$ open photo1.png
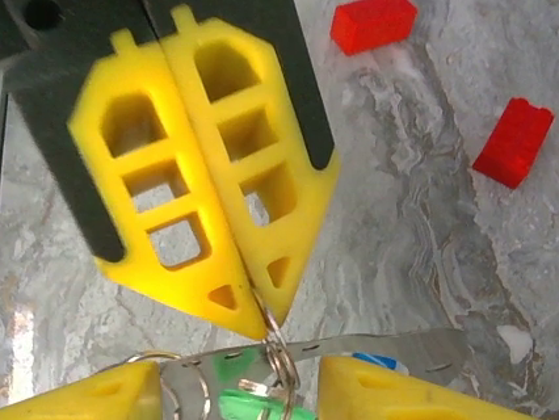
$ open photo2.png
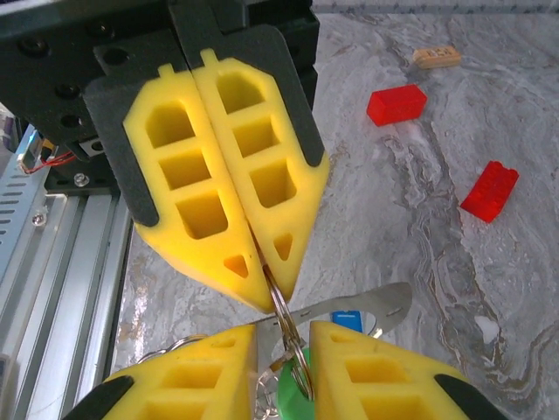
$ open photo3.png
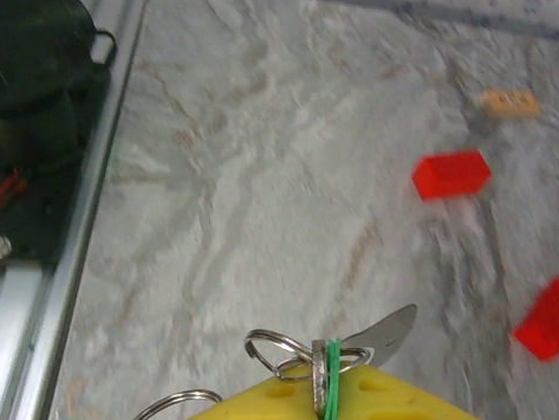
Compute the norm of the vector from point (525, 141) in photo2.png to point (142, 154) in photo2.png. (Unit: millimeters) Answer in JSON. {"answer_mm": 464}
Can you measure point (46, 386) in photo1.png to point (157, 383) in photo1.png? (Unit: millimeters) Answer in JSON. {"answer_mm": 210}
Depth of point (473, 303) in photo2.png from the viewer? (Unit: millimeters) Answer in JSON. {"answer_mm": 284}
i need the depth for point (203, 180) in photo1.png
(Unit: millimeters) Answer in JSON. {"answer_mm": 92}
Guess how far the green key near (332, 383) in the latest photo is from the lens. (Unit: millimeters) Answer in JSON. {"answer_mm": 77}
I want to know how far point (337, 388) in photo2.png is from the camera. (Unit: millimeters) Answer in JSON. {"answer_mm": 60}
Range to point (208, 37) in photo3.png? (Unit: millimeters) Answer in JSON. {"answer_mm": 478}
